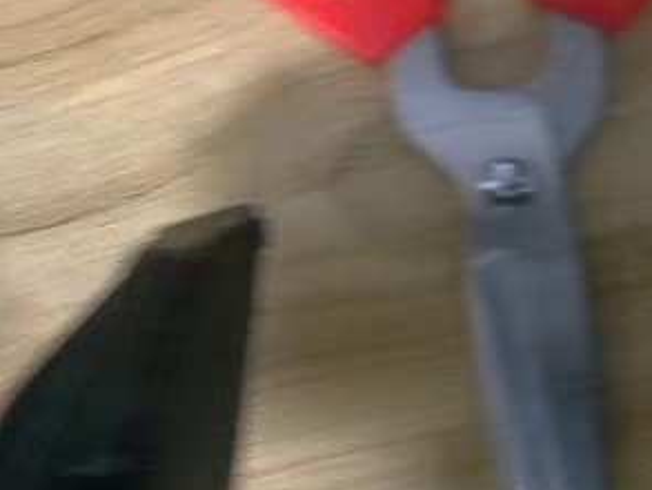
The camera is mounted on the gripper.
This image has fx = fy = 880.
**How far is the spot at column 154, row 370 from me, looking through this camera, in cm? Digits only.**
7.5

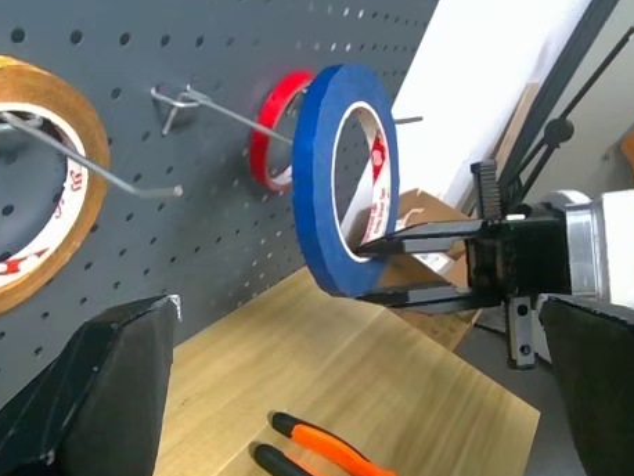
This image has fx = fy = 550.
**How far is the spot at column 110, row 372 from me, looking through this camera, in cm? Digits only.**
7.2

